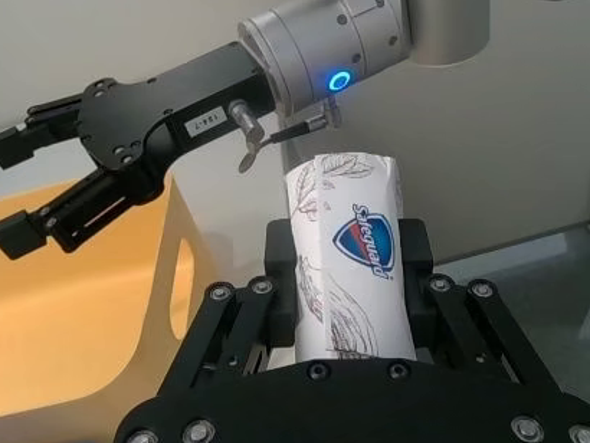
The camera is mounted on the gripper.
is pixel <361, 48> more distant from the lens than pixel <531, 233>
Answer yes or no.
no

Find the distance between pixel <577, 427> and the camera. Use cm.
about 10.4 cm

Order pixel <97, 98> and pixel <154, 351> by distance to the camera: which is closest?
pixel <97, 98>

